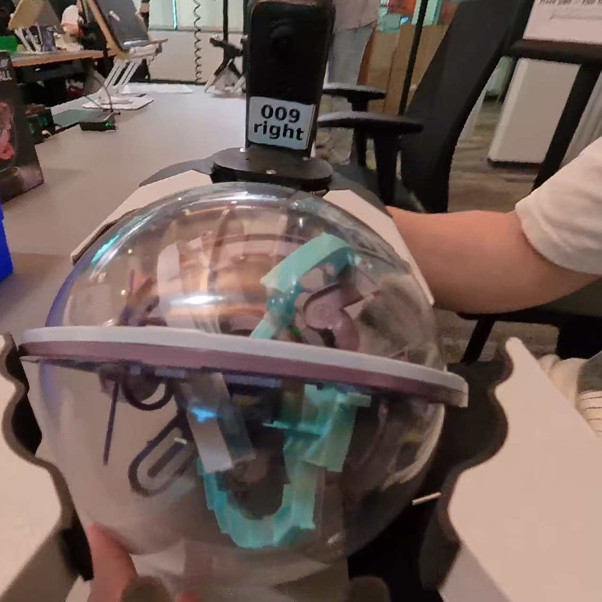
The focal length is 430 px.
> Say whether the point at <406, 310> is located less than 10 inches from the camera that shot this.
Yes
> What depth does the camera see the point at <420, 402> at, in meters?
0.116 meters
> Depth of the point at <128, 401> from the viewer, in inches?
4.2 inches
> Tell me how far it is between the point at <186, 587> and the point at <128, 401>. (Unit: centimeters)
11.5 centimeters
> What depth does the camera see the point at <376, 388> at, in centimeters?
10.2 centimeters
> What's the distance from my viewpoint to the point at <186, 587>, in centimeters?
16.5 centimeters
